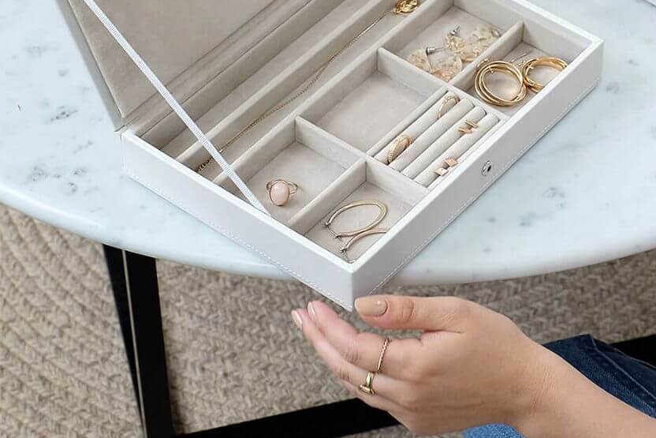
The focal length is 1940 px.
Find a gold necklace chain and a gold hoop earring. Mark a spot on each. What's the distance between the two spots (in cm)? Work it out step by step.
Gold necklace chain: at (318, 73), depth: about 140.0 cm
Gold hoop earring: at (353, 206), depth: about 131.9 cm
Gap in the image plane: about 9.2 cm
Depth gap = 140.0 - 131.9 = 8.1 cm
Total distance = sqrt(gap in the image plane^2 + depth gap^2) = sqrt(9.2^2 + 8.1^2) = 12.3 cm
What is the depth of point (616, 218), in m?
1.311
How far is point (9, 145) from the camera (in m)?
1.357
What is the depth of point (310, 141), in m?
1.352
